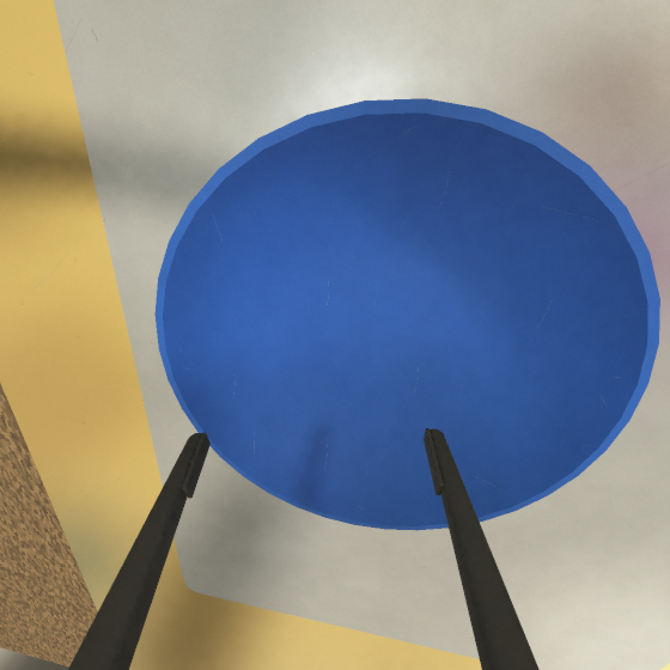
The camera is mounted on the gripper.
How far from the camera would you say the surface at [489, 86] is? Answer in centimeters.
11.4 cm from the camera.
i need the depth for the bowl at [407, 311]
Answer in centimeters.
Estimated at 15.2 cm.
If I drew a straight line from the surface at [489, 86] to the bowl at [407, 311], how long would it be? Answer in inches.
I'd say 3.3 in.
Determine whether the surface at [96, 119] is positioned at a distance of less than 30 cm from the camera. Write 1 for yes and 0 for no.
1
